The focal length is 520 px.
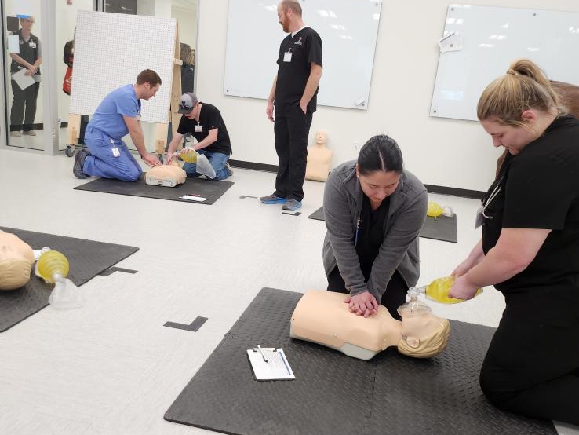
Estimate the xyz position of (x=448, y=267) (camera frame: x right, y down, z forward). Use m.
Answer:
(0.92, 0.29, 2.99)

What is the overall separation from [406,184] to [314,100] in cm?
233

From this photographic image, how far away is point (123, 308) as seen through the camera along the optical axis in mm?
2048

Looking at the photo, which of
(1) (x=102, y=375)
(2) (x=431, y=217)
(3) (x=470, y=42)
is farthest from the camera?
(3) (x=470, y=42)

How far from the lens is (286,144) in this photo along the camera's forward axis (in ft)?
13.6

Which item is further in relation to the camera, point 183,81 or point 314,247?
point 183,81

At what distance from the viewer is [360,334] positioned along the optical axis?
176cm

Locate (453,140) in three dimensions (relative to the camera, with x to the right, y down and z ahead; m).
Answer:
(1.71, -0.81, 5.43)

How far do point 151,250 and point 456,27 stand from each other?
3.98m

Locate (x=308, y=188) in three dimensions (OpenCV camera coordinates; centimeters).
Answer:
(19, -28, 517)

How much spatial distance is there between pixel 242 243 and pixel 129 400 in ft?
5.48

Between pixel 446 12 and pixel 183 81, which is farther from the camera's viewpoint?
pixel 183 81

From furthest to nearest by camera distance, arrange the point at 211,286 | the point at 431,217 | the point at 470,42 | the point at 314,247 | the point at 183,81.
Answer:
1. the point at 183,81
2. the point at 470,42
3. the point at 431,217
4. the point at 314,247
5. the point at 211,286

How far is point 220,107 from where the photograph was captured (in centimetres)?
588

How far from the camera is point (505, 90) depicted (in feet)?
4.42

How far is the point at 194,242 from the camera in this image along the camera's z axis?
9.81 feet

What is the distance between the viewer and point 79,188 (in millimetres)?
4053

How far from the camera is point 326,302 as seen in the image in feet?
6.09

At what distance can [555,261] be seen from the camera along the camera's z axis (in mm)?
1421

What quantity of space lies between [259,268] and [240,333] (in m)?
0.77

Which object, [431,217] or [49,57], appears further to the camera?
[49,57]

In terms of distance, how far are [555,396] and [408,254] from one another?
735 millimetres

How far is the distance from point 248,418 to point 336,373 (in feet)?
1.31
